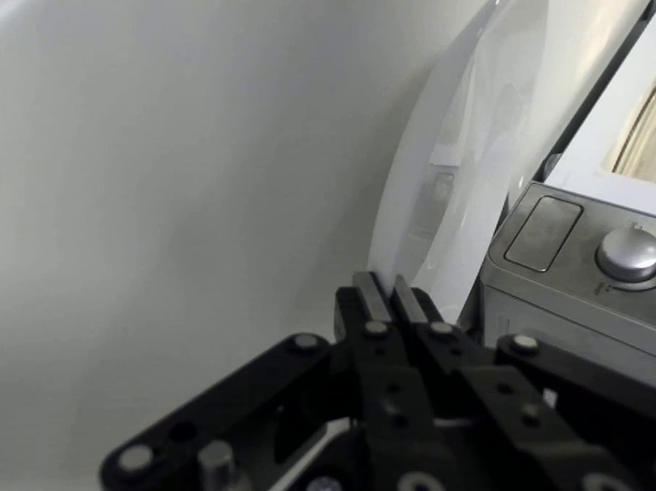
The control panel near (592, 275) appears at a camera distance of 12.3 inches.
The distance from the camera to the spot at pixel (78, 107) is 4.0 inches.
The actual distance between the control panel near (592, 275) and the spot at pixel (500, 239) is close to 2.3 inches.
In camera coordinates, the spot at pixel (628, 95) has a depth of 17.3 inches.
In this image, the depth of the spot at pixel (45, 459) is roughly 5.0 inches.
